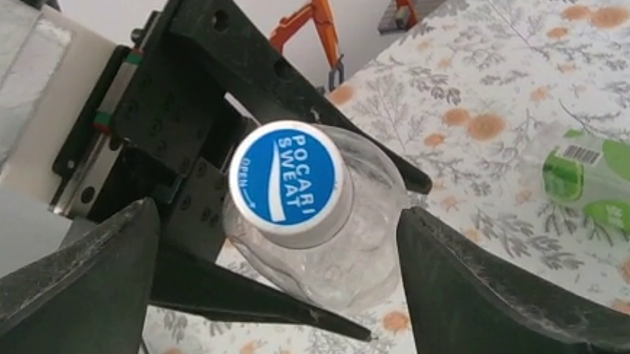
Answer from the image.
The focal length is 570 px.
I need the width of the cap at (291,189). (in inches) -> Approx. 1.4 inches
Range to the bottle at (317,199) in inches? -> Approx. 5.6 inches
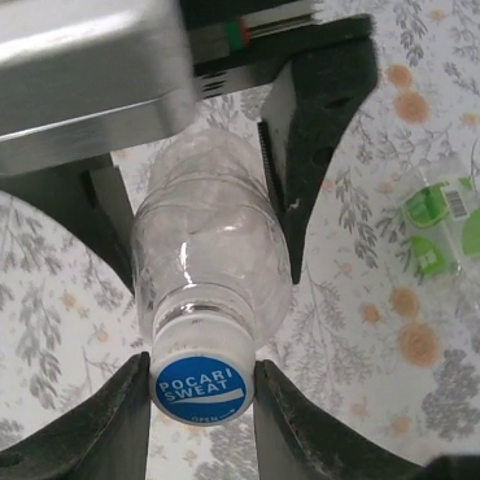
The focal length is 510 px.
Range to the bottle at (213,288) in inches? -> Approx. 6.4 inches
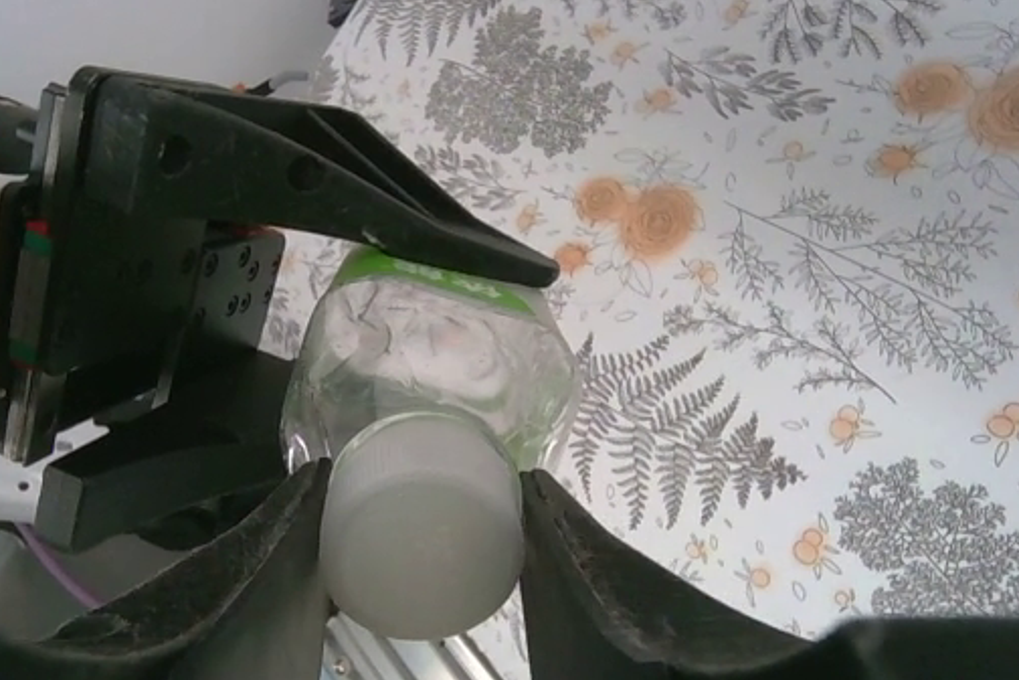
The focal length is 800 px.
Range to the pale round cap at (419,541) in inches? -> Approx. 4.8 inches
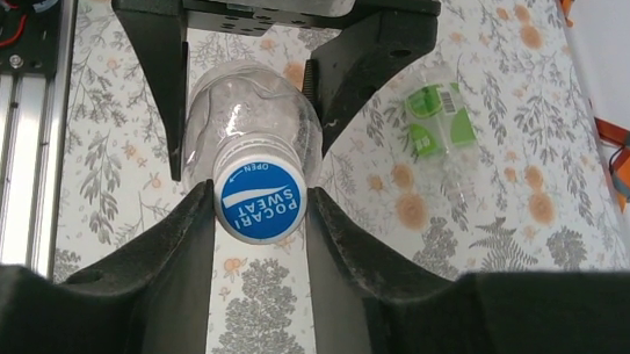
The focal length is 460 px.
Range to the cap at (260,189) in inches? -> Approx. 5.5 inches
